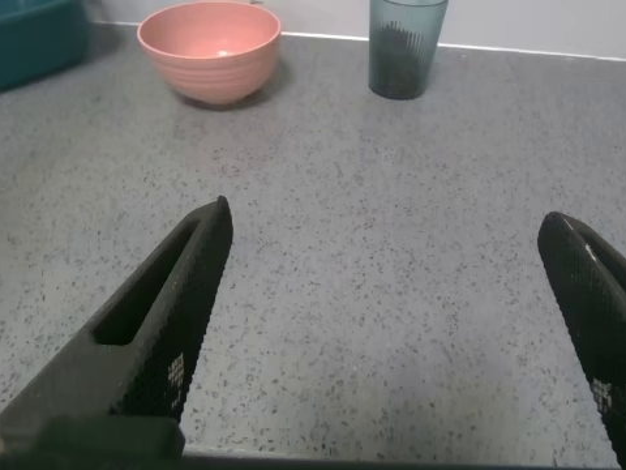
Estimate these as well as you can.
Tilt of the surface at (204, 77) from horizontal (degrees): 73 deg
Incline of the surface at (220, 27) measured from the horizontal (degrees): 75 deg
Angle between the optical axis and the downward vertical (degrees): 43 deg
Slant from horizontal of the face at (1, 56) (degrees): 71 deg
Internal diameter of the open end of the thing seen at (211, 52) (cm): 13.4 cm
